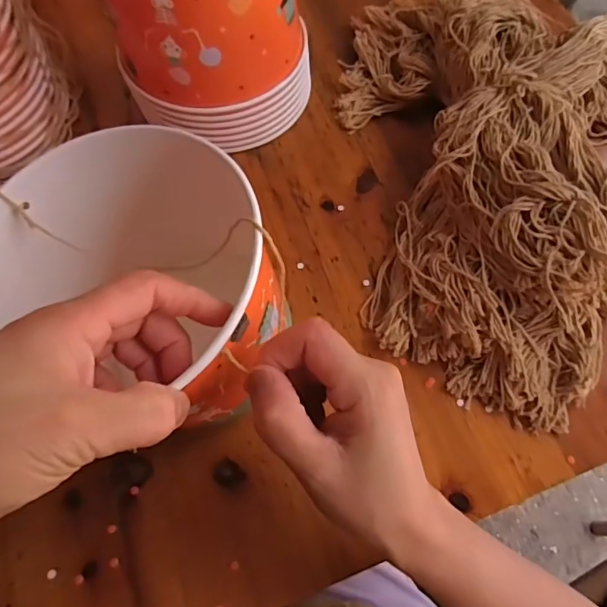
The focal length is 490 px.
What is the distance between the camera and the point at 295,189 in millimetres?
436

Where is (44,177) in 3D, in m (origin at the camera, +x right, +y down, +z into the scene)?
(-0.146, -0.073, 0.294)

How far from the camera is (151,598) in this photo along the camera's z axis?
329 mm

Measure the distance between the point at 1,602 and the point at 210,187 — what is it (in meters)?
0.288

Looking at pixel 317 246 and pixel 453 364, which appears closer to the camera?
pixel 453 364

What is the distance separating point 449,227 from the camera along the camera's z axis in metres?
0.381

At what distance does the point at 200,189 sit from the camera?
31.2 centimetres

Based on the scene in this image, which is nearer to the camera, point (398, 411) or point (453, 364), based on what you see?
point (398, 411)

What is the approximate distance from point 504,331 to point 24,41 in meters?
0.441

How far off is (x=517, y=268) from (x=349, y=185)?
16.9 cm

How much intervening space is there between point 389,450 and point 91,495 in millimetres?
227

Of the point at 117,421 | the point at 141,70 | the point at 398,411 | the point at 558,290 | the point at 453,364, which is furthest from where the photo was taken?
the point at 141,70

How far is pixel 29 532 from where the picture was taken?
1.142 ft

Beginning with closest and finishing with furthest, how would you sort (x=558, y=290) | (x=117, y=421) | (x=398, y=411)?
1. (x=117, y=421)
2. (x=398, y=411)
3. (x=558, y=290)

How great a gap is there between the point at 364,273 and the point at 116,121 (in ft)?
0.918

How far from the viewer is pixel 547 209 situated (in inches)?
13.21

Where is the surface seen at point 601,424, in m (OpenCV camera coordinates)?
(0.217, 0.088, 0.344)

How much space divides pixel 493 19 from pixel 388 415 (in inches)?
14.82

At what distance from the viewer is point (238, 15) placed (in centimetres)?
34.7

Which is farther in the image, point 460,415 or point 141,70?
point 141,70

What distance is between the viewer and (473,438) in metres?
0.346

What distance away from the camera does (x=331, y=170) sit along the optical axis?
439 millimetres

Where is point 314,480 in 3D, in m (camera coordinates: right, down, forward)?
(0.006, 0.078, 0.223)
